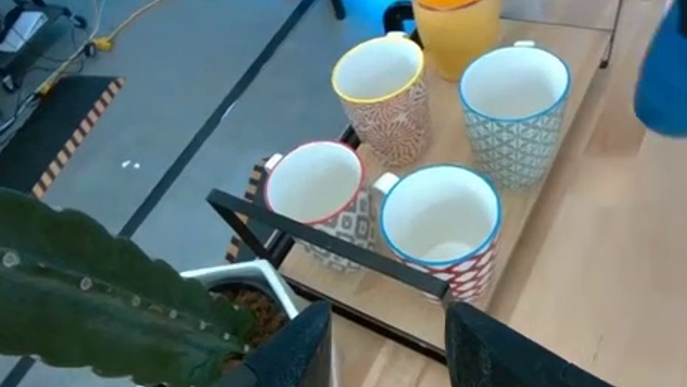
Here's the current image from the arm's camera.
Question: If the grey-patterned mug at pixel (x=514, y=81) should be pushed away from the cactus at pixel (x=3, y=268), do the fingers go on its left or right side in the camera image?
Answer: left

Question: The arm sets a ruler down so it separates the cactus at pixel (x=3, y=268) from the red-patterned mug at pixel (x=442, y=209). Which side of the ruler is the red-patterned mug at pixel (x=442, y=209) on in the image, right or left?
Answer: right

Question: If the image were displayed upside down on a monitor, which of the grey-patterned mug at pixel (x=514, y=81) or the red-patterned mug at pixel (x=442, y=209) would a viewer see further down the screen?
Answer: the grey-patterned mug

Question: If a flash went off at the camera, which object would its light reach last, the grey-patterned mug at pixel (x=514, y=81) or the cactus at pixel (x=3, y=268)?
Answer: the grey-patterned mug

